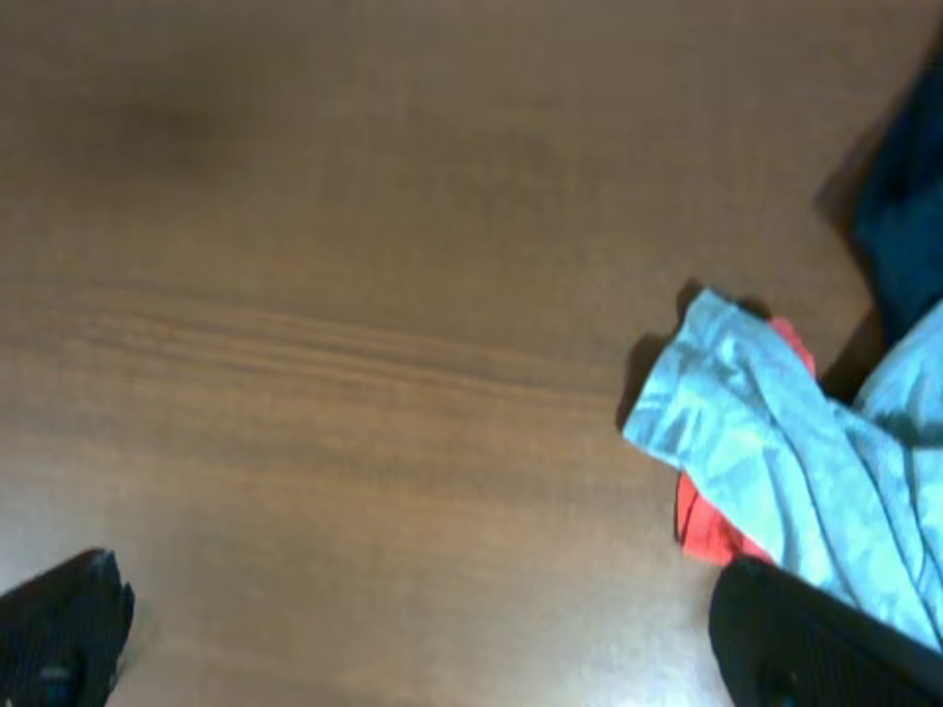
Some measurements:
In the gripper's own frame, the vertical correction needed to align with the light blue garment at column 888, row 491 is 126 mm down.
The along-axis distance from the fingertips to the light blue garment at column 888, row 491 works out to 192 mm.
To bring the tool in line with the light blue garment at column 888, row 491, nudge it right.
